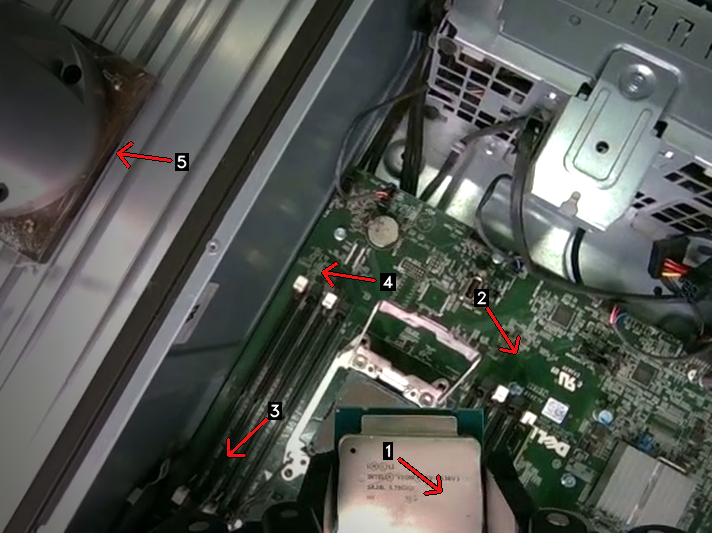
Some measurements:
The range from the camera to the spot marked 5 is 0.37 metres.
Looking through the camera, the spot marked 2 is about 0.31 metres away.
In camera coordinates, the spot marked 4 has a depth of 0.33 metres.
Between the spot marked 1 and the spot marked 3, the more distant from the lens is the spot marked 3.
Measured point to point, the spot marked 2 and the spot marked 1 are 0.19 metres apart.
